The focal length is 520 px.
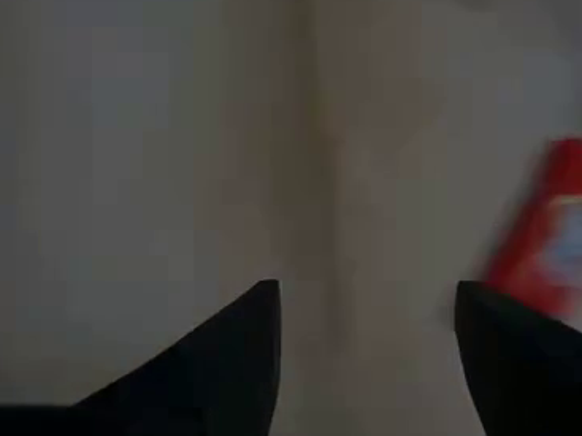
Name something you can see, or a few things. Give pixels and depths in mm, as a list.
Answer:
- red bar [555, 235]: 179 mm

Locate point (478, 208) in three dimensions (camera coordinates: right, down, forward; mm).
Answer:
(70, -4, 188)

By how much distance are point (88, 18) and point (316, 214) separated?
0.323 ft

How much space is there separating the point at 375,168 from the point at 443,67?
0.193 feet

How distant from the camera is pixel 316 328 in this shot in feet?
0.520

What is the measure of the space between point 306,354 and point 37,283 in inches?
3.06

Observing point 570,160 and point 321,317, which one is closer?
point 321,317

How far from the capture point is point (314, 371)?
0.506ft

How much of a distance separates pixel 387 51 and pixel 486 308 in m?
0.138

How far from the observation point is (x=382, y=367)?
0.160m

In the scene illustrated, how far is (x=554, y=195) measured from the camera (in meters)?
0.186

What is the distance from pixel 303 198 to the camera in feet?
0.562

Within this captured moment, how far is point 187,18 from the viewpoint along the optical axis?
0.596ft

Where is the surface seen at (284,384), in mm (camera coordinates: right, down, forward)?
(-2, 48, 151)

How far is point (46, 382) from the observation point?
137mm

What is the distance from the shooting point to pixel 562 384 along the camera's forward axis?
2.57 inches

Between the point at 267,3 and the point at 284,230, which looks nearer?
the point at 284,230

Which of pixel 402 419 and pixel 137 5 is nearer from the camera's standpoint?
pixel 402 419
